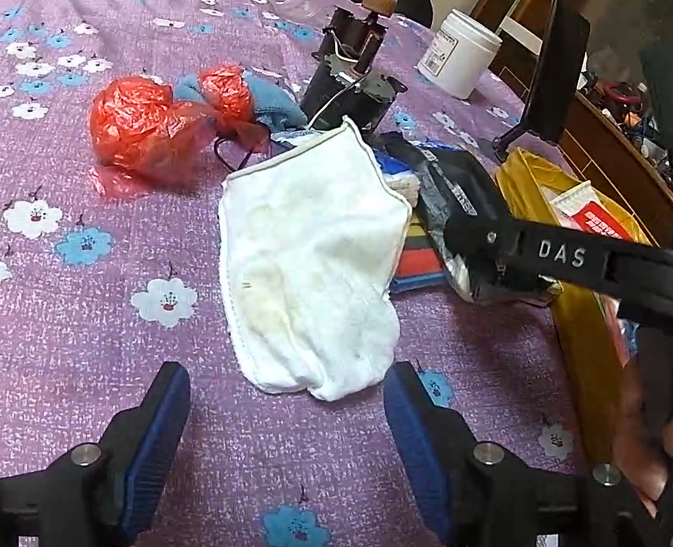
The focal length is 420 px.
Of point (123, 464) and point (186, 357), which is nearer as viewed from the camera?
point (123, 464)

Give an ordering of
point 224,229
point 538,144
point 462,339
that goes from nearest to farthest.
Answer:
point 224,229 → point 462,339 → point 538,144

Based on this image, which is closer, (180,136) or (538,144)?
(180,136)

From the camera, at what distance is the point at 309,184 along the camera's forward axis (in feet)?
0.609

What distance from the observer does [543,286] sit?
8.09 inches

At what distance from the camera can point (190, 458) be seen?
0.123 metres

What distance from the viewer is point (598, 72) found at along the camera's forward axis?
1.173m

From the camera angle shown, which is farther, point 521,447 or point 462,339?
point 462,339

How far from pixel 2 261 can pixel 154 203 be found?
0.078m

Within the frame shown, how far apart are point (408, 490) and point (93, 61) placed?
316mm

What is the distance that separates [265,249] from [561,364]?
0.707 feet

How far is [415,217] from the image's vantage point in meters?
0.237

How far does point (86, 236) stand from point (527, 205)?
0.334 meters

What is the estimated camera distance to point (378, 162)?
0.649 feet

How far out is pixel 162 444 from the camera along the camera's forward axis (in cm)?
8.6

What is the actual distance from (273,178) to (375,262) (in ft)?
0.200

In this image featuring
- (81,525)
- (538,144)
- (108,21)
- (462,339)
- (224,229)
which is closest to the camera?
(81,525)

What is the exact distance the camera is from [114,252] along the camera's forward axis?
157mm

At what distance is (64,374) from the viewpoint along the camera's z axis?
117 millimetres

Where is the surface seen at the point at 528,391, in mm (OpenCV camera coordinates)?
(114, 69, 223)

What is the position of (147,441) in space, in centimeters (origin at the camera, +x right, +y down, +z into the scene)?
(-4.0, 3.7, 8.0)

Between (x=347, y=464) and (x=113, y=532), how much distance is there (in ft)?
0.337

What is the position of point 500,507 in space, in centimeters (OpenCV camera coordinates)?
(3.2, 4.3, 6.6)
